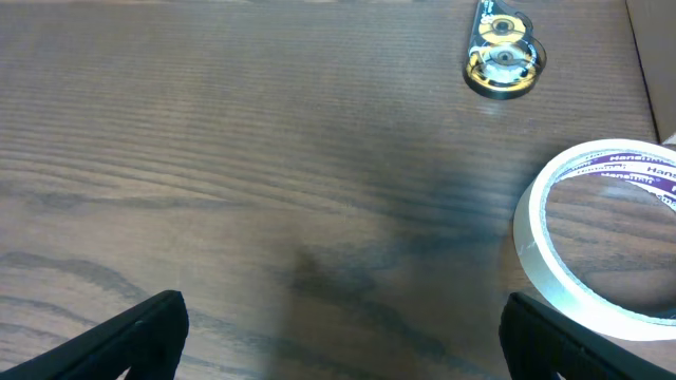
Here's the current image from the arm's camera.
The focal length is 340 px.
distance camera point 358,230
18.9 centimeters
Would you say point 307,272 lies more than 10 centimeters from where the camera is? Answer yes or no.
yes
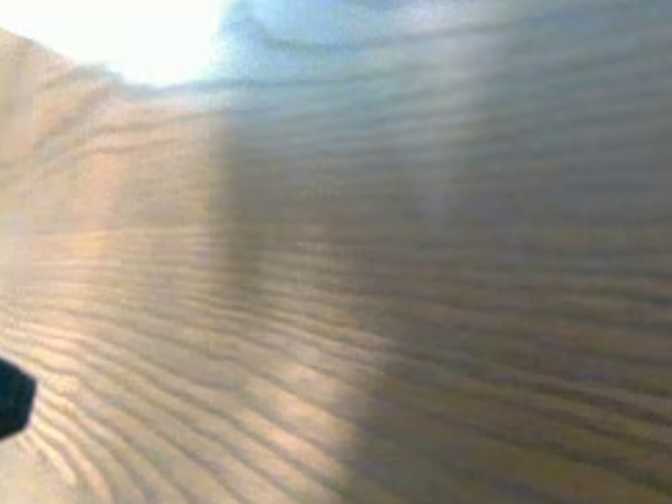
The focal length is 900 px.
distance camera point 89,133
62.0 centimeters
Would you say point 543,81 lies more than 43 centimeters from where the camera is? Answer yes or no.
no
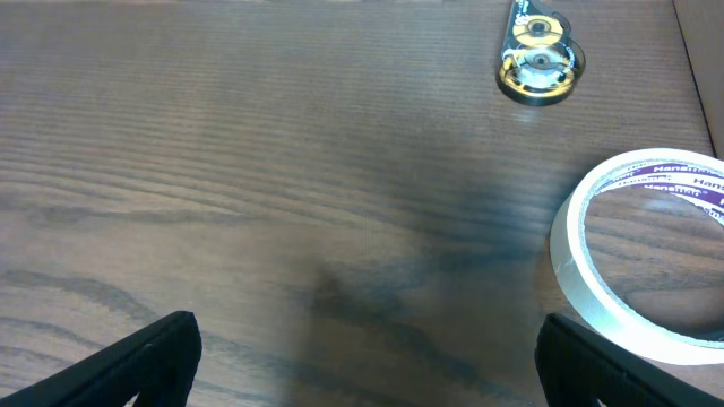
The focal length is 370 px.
distance camera point 257,140
23.0 centimeters
Would you say point 341,191 lies more than 47 centimeters from where the camera is? Answer yes or no.
no
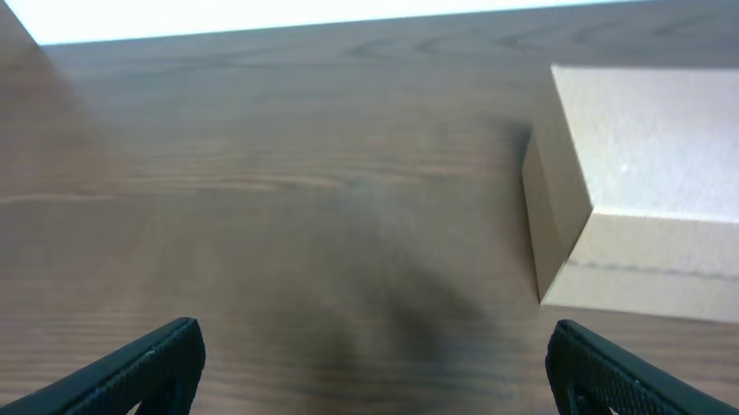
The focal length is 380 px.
distance camera point 601,363
7.4 centimeters
Would you say point 662,211 lies more than 7 centimeters from where the camera is? Answer yes or no.
yes
